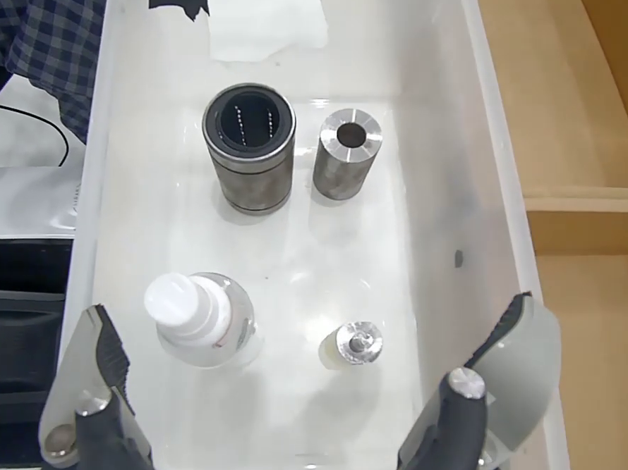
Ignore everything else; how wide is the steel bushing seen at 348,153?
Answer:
1.4 in
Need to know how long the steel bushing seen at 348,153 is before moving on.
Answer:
2.4 in
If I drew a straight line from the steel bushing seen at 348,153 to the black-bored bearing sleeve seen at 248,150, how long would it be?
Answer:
2.4 in
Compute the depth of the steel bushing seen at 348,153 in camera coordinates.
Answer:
7.9 in
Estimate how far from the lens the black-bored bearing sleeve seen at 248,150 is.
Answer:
7.1 in
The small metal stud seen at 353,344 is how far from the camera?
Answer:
7.1 in
